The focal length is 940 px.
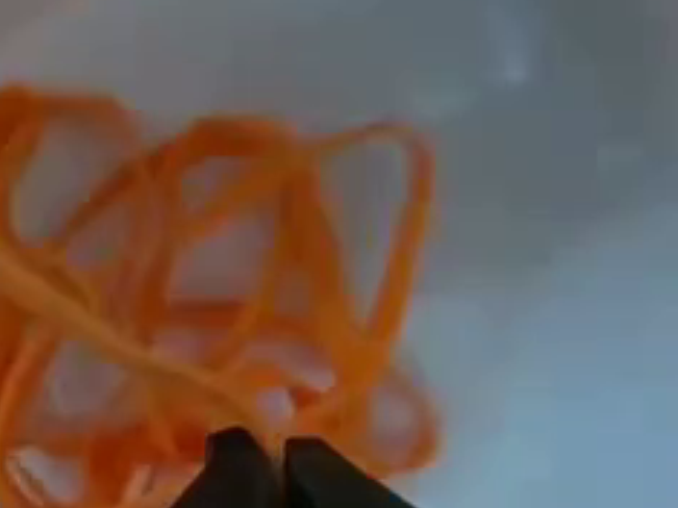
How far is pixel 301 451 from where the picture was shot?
10.1 cm

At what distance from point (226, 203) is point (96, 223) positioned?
0.068ft

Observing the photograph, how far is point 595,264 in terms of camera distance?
15.2cm

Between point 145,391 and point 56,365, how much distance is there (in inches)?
0.61

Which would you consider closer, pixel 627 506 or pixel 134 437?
pixel 134 437

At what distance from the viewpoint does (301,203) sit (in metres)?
0.144

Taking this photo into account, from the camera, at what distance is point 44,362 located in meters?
0.139

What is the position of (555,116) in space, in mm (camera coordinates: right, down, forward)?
(31, -20, 147)

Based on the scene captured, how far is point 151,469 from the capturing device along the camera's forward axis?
13.9cm

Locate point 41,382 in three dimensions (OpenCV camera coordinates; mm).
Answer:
(-47, 20, 141)

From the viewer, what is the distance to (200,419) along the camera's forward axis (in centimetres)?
13.9

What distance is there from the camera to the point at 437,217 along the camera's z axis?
0.490 ft

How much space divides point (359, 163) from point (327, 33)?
20 millimetres

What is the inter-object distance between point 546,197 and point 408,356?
1.27 inches

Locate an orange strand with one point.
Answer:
[258,422]

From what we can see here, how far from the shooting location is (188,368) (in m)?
0.140
